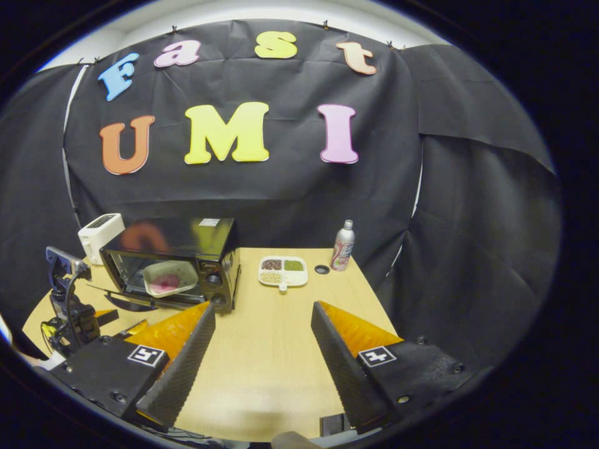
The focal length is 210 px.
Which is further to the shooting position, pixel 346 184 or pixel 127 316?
pixel 346 184

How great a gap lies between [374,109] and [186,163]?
2.833 feet

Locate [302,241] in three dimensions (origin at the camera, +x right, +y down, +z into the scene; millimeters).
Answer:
(16, 86, 884)

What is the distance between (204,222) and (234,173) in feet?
1.040

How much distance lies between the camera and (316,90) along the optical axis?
65.9 centimetres

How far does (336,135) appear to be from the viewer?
73.4 cm

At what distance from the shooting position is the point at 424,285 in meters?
0.771

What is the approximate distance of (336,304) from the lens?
50.8 centimetres

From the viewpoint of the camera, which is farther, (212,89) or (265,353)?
(212,89)

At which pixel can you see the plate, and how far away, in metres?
(170, 278), 0.419 metres

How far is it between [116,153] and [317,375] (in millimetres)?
1130

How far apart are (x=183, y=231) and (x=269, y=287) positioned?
30.2 centimetres

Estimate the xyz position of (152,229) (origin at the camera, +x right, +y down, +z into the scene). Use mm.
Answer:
(-394, 14, 434)

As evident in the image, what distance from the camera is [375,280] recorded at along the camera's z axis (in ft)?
3.458

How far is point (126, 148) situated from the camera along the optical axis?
55.6 cm

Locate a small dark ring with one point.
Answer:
(321,269)

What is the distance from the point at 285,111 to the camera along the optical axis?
67.6 cm

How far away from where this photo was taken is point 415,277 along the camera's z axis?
0.842 m
